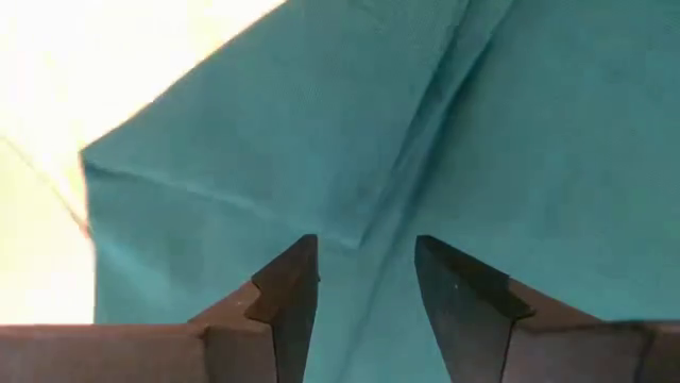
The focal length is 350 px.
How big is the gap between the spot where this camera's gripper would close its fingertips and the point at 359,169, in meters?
0.03

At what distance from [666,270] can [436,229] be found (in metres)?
0.07

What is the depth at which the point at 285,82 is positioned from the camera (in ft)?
0.37

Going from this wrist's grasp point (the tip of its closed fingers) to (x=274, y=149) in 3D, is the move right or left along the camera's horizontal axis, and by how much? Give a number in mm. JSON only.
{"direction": "left", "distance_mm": 32}

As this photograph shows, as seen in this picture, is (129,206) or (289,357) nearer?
(289,357)

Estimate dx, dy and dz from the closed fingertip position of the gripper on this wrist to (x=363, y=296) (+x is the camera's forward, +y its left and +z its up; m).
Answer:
(0.024, 0.000, -0.022)

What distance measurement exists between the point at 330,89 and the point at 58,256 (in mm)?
141

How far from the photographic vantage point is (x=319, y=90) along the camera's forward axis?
0.364ft

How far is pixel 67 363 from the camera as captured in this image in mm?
35

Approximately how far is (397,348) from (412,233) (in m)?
0.05

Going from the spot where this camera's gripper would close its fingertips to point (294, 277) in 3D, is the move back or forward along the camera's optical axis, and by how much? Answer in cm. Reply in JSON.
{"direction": "back", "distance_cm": 3.5}

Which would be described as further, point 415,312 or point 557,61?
point 415,312

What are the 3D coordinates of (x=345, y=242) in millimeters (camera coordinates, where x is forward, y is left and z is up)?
(127, -3, -18)

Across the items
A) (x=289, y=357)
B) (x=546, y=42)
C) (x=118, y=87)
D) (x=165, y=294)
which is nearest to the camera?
(x=289, y=357)

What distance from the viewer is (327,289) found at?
135 mm

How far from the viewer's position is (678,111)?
0.10 metres

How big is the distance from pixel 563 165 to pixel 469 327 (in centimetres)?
6.6

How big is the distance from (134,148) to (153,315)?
77mm

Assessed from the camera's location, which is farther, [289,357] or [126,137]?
[126,137]

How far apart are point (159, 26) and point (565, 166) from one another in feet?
0.45

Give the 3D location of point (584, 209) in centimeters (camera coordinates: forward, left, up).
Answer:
(11.0, -8.0, -0.6)

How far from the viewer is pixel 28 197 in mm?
143

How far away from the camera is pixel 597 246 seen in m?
0.11

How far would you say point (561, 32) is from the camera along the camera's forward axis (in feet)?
0.32

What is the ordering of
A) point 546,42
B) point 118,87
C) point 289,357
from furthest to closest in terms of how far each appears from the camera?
point 118,87, point 546,42, point 289,357

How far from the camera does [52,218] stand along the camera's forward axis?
14.5cm

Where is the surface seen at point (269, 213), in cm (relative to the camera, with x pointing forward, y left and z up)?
(12.8, 2.5, -0.8)
